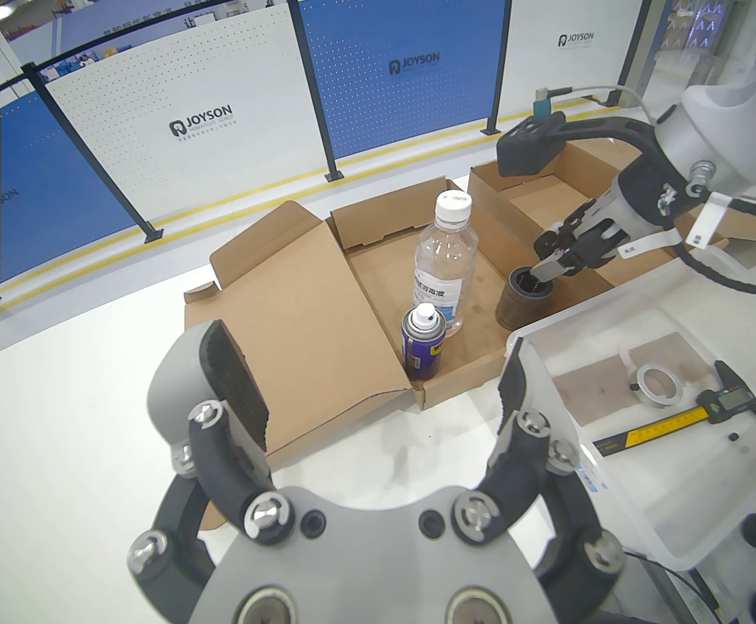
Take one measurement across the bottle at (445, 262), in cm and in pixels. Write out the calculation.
True size ≈ 5.8 cm
Endpoints: (415, 258), (474, 266)
Apparent size = sqrt((474 - 415)^2 + (266 - 258)^2) = 60 px
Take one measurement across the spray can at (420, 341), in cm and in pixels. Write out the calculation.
True size ≈ 3.9 cm
Endpoints: (403, 341), (442, 341)
Apparent size = 442 - 403 = 39 px
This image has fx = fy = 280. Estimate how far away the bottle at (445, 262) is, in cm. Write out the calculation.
Distance = focal length * true size / apparent size = 280 * 5.8 / 60 = 27.1 cm
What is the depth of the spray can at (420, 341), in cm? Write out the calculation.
Distance = focal length * true size / apparent size = 280 * 3.9 / 39 = 28.0 cm
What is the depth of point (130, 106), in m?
1.540
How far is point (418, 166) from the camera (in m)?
2.189
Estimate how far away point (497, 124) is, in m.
2.424
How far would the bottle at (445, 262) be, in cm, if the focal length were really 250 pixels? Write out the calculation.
Distance = focal length * true size / apparent size = 250 * 5.8 / 60 = 24.2 cm
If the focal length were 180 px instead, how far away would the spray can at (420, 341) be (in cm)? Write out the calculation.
Distance = focal length * true size / apparent size = 180 * 3.9 / 39 = 18.0 cm
